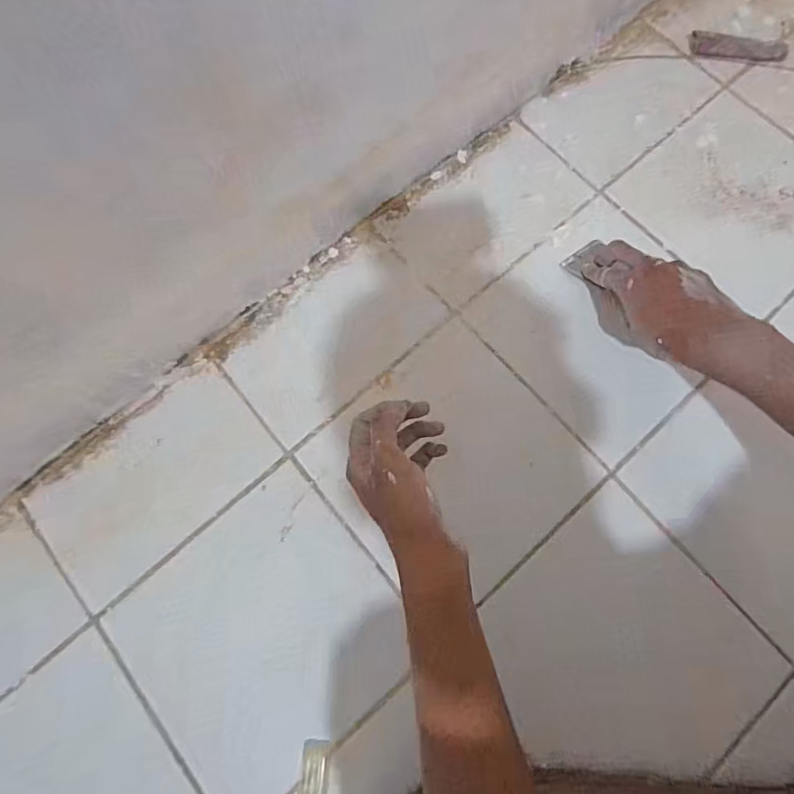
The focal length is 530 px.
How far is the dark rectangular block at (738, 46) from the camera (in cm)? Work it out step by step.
Endpoints: (688, 42), (787, 54)
True size ≈ 10.9 cm
Size in pixels = √((787 - 688)² + (54 - 42)²) = 100 px
Depth = focal length · true size / size in pixels = 530 · 10.9 / 100 = 57.8 cm
